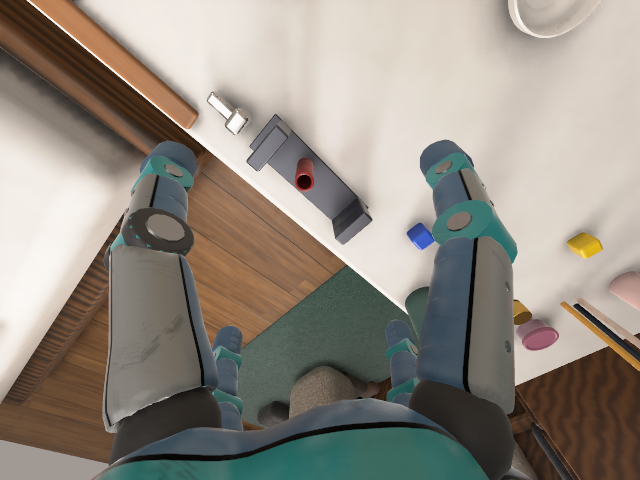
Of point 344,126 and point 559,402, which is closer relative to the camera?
point 344,126

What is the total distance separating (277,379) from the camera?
1902 millimetres

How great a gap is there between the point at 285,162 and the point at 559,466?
1.688m

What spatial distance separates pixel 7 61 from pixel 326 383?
1926 mm

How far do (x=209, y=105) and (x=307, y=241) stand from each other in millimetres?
977

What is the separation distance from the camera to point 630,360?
1.333 ft

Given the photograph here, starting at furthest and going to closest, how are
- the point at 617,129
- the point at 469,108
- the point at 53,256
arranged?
the point at 53,256 > the point at 617,129 > the point at 469,108

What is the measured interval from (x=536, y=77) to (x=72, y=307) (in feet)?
5.807

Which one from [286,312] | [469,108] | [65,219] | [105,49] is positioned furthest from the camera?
[286,312]

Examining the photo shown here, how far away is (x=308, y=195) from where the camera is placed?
0.389 metres

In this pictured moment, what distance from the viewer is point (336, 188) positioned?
0.385m

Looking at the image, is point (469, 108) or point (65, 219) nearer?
point (469, 108)

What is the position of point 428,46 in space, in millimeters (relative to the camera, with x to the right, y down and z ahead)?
(134, -239, 300)

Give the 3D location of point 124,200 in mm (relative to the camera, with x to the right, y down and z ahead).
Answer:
(-608, -123, 757)

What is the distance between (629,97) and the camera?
339 millimetres

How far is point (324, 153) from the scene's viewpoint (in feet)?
1.184

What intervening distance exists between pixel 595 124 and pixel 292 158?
0.445 meters

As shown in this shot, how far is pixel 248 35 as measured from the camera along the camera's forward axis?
0.946 ft

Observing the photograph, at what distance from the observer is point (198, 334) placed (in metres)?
0.048

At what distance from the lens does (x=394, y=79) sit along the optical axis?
317mm

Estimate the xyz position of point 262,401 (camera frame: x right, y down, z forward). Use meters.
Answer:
(-0.487, 1.368, 2.062)

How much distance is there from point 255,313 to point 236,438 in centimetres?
161.3

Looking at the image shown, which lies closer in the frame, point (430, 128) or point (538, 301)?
point (430, 128)
